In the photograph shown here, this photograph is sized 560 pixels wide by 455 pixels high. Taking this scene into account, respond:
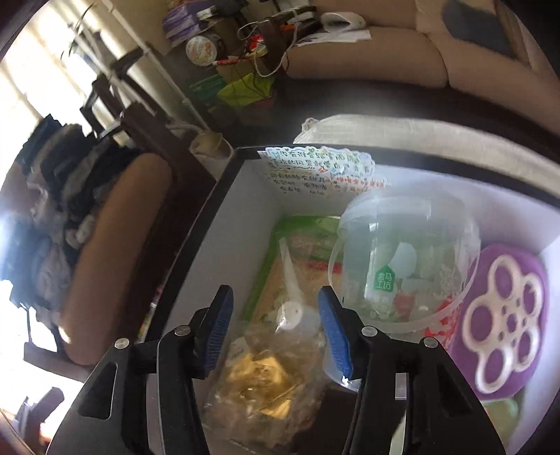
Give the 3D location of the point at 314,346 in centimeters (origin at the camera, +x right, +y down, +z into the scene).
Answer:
(3.3, 9.6, 16.0)

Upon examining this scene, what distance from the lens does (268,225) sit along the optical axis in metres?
0.23

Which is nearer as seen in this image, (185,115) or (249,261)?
(249,261)

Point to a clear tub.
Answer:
[403, 258]

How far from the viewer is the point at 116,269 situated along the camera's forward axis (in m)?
0.47

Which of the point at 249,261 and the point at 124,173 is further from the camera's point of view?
the point at 124,173

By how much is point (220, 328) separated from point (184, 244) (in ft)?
0.27

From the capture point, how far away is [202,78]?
43.74 inches

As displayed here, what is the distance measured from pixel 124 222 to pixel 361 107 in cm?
90.4

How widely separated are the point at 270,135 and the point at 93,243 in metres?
0.94

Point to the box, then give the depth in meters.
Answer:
(210, 223), 0.161 meters

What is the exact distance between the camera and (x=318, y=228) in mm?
224

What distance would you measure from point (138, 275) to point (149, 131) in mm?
433

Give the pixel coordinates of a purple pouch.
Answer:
[504, 326]

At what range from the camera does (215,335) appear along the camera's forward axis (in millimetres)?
79

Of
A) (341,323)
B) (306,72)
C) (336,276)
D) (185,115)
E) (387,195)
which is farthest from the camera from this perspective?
(185,115)

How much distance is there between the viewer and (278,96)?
905mm

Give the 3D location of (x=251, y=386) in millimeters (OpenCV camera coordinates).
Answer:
(-22, 142, 160)

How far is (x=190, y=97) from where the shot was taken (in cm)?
81.4

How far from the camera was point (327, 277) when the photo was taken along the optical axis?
7.83 inches
